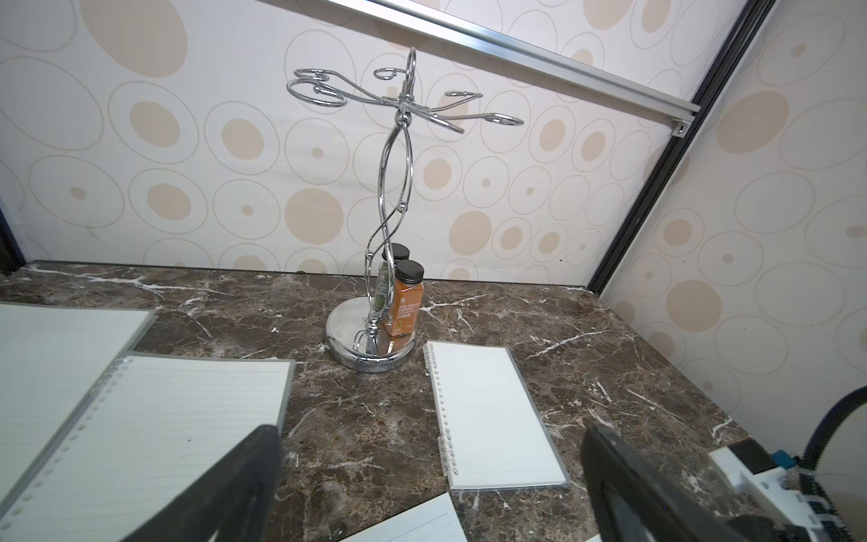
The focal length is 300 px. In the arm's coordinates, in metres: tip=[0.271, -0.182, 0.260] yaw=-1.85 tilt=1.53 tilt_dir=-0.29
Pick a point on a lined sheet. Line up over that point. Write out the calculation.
Lined sheet: pixel (429, 522)
Spot straight below the gripper: below the image
Offset right in the image ≈ 0.060 m
Offset up in the image ≈ 0.091 m
Image right, in the arm's axes = (cos(yaw), sin(yaw)) = (cos(-1.85), sin(-1.85)) = (-0.276, -0.961)
Image up, in the arm's axes = (-sin(yaw), cos(yaw)) = (0.961, -0.276)
Move = offset right · image right + offset up · image up = 0.060 · (-0.276, -0.961) + 0.091 · (0.961, -0.276) = (0.071, -0.083) m
Goal = tip + move = (0.271, -0.182) + (0.071, -0.083) = (0.342, -0.265) m
Length of the move = √(0.071² + (-0.083)²) = 0.109 m
Already lined up (within 0.02 m)? 0.109 ≥ 0.02, so no
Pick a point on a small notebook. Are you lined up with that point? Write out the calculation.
Small notebook: pixel (498, 452)
Spot straight below the gripper: below the image
Offset right in the image ≈ 0.147 m
Offset up in the image ≈ 0.167 m
Image right, in the arm's axes = (cos(yaw), sin(yaw)) = (cos(-1.85), sin(-1.85)) = (-0.276, -0.961)
Image up, in the arm's axes = (-sin(yaw), cos(yaw)) = (0.961, -0.276)
Move = offset right · image right + offset up · image up = 0.147 · (-0.276, -0.961) + 0.167 · (0.961, -0.276) = (0.120, -0.187) m
Goal = tip + move = (0.271, -0.182) + (0.120, -0.187) = (0.391, -0.369) m
Length of the move = √(0.120² + (-0.187)²) = 0.222 m
Lined up (within 0.02 m)? 0.222 ≥ 0.02, so no
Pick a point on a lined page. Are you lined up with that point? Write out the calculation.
Lined page: pixel (173, 413)
Spot straight below the gripper: below the image
Offset right in the image ≈ -0.222 m
Offset up in the image ≈ 0.154 m
Image right, in the arm's axes = (cos(yaw), sin(yaw)) = (cos(-1.85), sin(-1.85)) = (-0.276, -0.961)
Image up, in the arm's axes = (-sin(yaw), cos(yaw)) = (0.961, -0.276)
Move = offset right · image right + offset up · image up = -0.222 · (-0.276, -0.961) + 0.154 · (0.961, -0.276) = (0.209, 0.171) m
Goal = tip + move = (0.271, -0.182) + (0.209, 0.171) = (0.480, -0.011) m
Length of the move = √(0.209² + 0.171²) = 0.270 m
Lined up (within 0.02 m)? 0.270 ≥ 0.02, so no
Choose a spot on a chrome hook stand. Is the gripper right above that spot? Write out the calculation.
Chrome hook stand: pixel (362, 345)
Spot straight below the gripper: below the image
Offset right in the image ≈ -0.046 m
Offset up in the image ≈ 0.279 m
Image right, in the arm's axes = (cos(yaw), sin(yaw)) = (cos(-1.85), sin(-1.85)) = (-0.276, -0.961)
Image up, in the arm's axes = (-sin(yaw), cos(yaw)) = (0.961, -0.276)
Move = offset right · image right + offset up · image up = -0.046 · (-0.276, -0.961) + 0.279 · (0.961, -0.276) = (0.281, -0.033) m
Goal = tip + move = (0.271, -0.182) + (0.281, -0.033) = (0.552, -0.215) m
Length of the move = √(0.281² + (-0.033)²) = 0.283 m
Lined up (within 0.02 m)? 0.283 ≥ 0.02, so no
